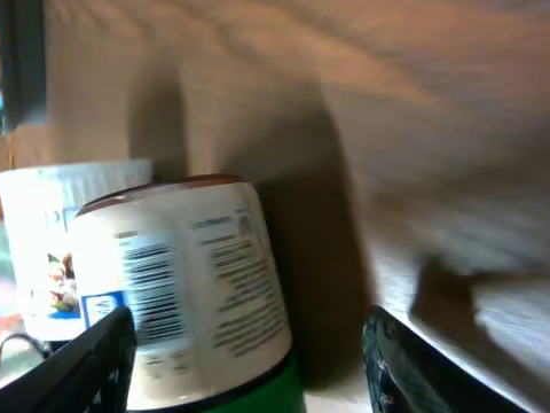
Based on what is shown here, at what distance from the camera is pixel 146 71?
0.204 m

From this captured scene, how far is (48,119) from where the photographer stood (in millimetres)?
418

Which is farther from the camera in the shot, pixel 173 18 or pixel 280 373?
pixel 173 18

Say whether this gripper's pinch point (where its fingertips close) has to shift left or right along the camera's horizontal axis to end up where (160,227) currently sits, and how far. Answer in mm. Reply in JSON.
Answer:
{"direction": "left", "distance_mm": 24}

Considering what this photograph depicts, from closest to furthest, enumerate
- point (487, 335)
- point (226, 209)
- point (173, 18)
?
point (487, 335), point (226, 209), point (173, 18)

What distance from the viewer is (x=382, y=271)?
0.350ft

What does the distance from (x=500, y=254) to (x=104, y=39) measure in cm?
26.6

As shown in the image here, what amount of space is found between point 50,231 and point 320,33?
13.2 centimetres

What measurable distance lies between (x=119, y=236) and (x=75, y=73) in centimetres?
27.8

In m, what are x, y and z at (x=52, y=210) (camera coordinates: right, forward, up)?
(-0.095, 0.151, -0.002)

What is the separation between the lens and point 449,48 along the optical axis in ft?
0.282

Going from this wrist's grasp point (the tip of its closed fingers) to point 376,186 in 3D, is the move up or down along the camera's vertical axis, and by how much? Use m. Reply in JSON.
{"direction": "up", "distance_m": 0.040}

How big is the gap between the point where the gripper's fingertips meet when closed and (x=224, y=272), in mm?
21

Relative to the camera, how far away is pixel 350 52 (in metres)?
0.105

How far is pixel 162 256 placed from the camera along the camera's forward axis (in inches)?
3.98

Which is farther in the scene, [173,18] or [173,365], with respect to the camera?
[173,18]

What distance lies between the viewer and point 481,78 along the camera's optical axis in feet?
0.270

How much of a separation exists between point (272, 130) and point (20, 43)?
0.421 meters

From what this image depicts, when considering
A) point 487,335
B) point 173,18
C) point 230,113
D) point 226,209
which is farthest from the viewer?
point 173,18

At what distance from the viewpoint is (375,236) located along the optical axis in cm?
10.7

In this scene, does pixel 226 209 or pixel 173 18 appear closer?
pixel 226 209

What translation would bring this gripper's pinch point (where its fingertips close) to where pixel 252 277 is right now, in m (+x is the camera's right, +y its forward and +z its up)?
(0.001, 0.019, 0.013)

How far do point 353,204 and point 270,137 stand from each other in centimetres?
4.1

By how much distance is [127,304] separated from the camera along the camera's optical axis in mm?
100

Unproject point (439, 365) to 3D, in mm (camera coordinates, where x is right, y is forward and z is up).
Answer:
(28, 67, -28)

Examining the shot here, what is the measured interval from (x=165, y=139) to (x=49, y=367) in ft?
0.478

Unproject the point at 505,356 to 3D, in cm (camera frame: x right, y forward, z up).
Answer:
(5.1, 8.6, -3.3)
